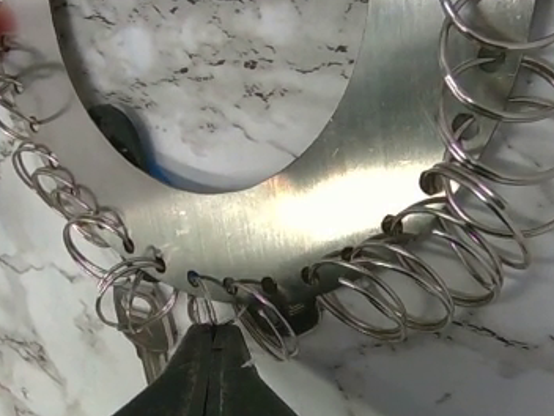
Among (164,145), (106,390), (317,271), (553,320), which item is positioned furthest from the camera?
(106,390)

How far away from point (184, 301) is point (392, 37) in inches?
3.53

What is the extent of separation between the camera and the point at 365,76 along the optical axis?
0.116m

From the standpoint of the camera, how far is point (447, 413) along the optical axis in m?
0.129

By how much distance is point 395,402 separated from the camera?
0.136m

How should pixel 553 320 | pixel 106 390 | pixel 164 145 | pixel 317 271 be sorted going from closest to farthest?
pixel 553 320 → pixel 317 271 → pixel 164 145 → pixel 106 390

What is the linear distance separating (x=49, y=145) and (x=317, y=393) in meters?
0.101

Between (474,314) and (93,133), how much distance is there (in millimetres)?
105

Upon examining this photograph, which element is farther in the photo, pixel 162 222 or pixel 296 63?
pixel 162 222

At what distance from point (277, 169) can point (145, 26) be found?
0.156 feet

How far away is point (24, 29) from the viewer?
166 millimetres

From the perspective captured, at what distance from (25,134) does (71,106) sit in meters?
0.026

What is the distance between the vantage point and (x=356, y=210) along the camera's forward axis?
12.4cm

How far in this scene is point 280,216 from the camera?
5.34 inches

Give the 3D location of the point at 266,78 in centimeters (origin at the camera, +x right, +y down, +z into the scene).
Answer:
(-0.2, -2.7, 13.2)

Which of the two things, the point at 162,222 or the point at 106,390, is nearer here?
the point at 162,222

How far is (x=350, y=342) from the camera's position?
0.456 feet

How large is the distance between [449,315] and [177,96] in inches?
3.11

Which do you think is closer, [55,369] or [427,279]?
[427,279]

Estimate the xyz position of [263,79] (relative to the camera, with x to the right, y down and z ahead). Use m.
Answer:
(-0.003, -0.027, 0.133)

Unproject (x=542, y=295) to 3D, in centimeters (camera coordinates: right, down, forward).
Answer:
(4.7, 1.6, 11.1)

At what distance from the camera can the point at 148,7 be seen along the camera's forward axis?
145mm

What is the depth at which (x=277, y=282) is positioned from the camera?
0.141 metres
